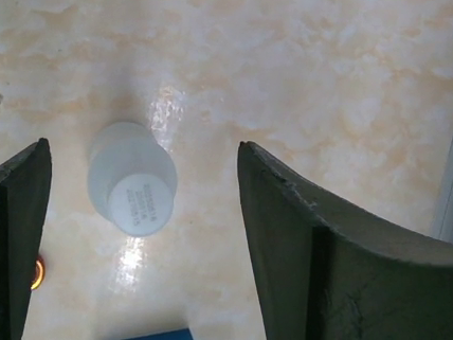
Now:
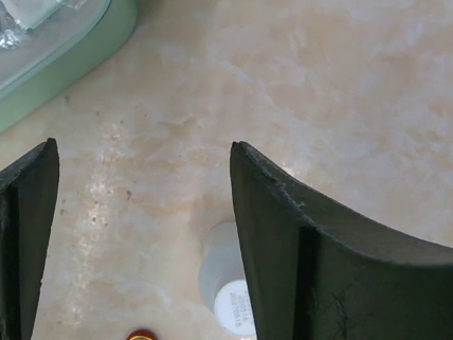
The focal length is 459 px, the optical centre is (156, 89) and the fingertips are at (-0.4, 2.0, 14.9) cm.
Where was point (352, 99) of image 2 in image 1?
out of view
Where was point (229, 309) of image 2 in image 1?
[125, 209]
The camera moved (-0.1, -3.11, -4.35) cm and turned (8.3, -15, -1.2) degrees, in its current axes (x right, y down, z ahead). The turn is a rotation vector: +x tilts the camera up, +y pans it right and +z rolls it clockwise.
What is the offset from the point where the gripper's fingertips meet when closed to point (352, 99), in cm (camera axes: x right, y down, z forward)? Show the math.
Match in image 1: out of view, so can't triangulate
Depth by eye ≈ 32.3 cm
Right of the camera = (x - centre x) * depth / focal length = (352 - 156) * 32.3 / 459 = 13.8 cm
Down from the camera = (y - centre y) * depth / focal length = (99 - 89) * 32.3 / 459 = 0.7 cm
Offset = (right, down, depth) - fingertips = (13.8, 0.7, 32.3) - (-0.4, 2.0, 14.9) = (14.2, -1.3, 17.4) cm
Between the fingers? no
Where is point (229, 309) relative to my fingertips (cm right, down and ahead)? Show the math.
Match in image 1: (125, 209)
Lens distortion: small, but the point shifts too little to triangulate reliably
Depth by eye ≈ 22.7 cm
Right of the camera = (x - centre x) * depth / focal length = (229 - 156) * 22.7 / 459 = 3.6 cm
Down from the camera = (y - centre y) * depth / focal length = (309 - 89) * 22.7 / 459 = 10.9 cm
Offset = (right, down, depth) - fingertips = (3.6, 10.9, 22.7) - (-0.4, 2.0, 14.9) = (4.0, 8.9, 7.8) cm
Between the fingers? no
